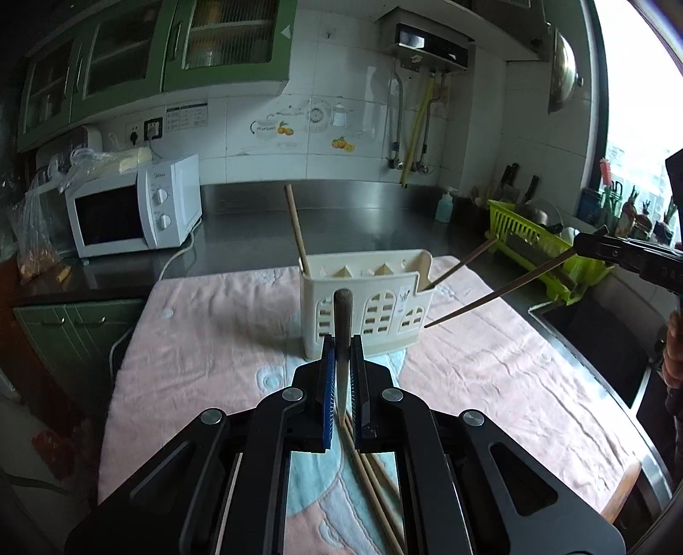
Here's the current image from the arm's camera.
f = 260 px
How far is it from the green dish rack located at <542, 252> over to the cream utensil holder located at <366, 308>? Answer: The cream utensil holder located at <366, 308> lies at a distance from the green dish rack located at <542, 252> of about 639mm.
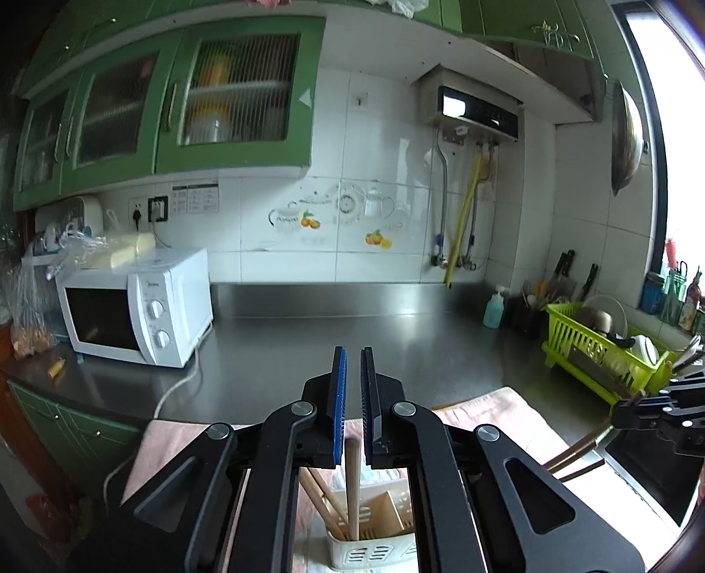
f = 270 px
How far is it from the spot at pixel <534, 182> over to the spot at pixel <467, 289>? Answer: The spot at pixel <467, 289> lies at a distance from the spot at pixel <534, 182> of about 534mm.
